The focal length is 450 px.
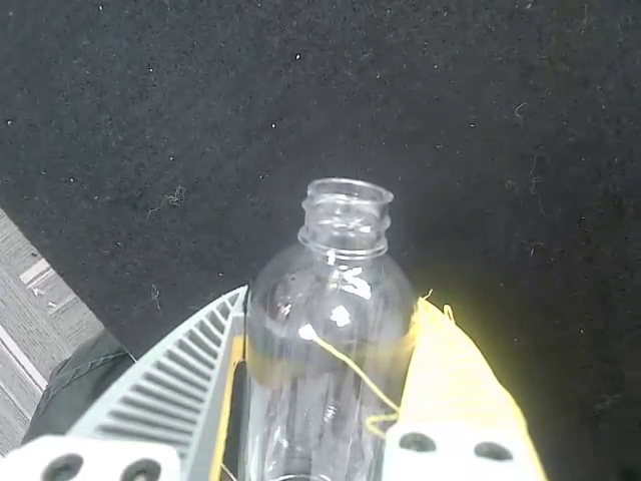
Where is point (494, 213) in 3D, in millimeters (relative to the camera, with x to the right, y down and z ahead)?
(80, -9, 198)

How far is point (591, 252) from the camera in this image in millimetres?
197

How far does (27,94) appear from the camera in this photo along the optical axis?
209 millimetres

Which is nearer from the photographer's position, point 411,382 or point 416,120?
point 411,382

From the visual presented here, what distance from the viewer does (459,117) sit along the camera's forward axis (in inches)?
7.53

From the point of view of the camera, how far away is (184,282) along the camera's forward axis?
0.22 meters

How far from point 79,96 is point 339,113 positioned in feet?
0.39

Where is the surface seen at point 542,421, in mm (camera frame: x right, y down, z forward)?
(110, 88, 214)

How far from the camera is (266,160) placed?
20.3 cm

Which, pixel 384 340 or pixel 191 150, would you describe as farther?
pixel 191 150

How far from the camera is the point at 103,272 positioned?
22.3 cm

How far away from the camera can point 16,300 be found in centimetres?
102.0

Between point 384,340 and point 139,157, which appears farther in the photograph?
point 139,157

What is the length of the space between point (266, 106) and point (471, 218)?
0.10 metres

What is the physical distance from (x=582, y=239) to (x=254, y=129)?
14.9cm

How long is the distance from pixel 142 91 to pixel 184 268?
82 mm

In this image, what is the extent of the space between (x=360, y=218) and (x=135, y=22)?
15.1 centimetres

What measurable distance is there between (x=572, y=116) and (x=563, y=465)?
0.533 ft

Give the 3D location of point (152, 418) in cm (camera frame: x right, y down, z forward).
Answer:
(-2.9, 3.4, 8.5)

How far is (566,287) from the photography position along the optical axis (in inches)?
7.90

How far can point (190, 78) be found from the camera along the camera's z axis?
0.20 m
